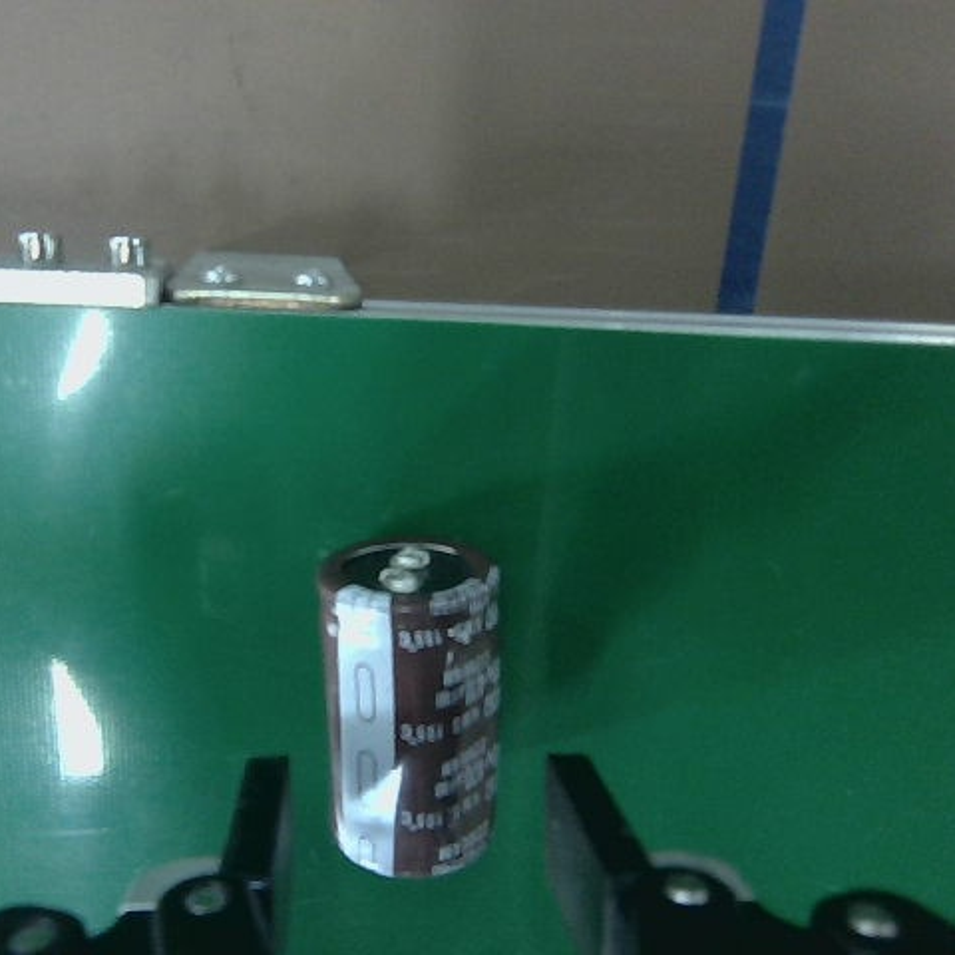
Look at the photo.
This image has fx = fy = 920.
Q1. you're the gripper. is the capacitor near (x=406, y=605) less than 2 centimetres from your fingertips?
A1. No.

